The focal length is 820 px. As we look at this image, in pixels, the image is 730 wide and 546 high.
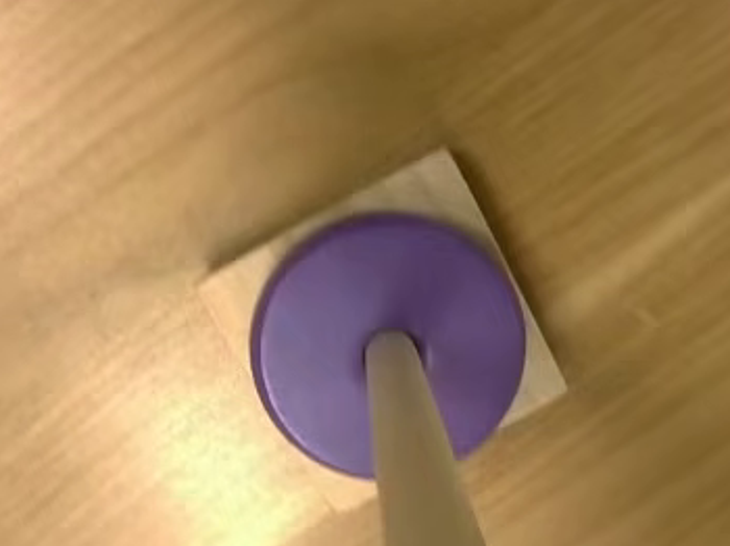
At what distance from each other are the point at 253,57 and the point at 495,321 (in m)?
0.11

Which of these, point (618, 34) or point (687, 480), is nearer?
point (618, 34)

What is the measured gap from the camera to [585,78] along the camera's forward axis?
25.4 centimetres

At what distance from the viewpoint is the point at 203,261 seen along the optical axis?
0.848 feet

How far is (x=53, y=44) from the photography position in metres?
0.25

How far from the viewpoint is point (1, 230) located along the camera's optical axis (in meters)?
0.26

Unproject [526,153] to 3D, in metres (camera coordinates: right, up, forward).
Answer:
(0.051, 0.037, 0.257)

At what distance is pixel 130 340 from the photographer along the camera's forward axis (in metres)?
0.26

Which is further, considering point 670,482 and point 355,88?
point 670,482

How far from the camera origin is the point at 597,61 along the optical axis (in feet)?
0.83

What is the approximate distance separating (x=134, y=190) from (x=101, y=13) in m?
0.05

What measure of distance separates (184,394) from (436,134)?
0.12 m

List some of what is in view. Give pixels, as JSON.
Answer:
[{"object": "purple ring", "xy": [311, 344]}]

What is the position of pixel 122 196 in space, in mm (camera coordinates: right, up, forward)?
(-73, 22, 255)

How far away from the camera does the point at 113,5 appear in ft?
0.81

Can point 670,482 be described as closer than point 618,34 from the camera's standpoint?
No

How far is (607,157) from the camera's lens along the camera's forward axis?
25.7 cm

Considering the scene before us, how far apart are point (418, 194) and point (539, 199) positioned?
1.74 inches
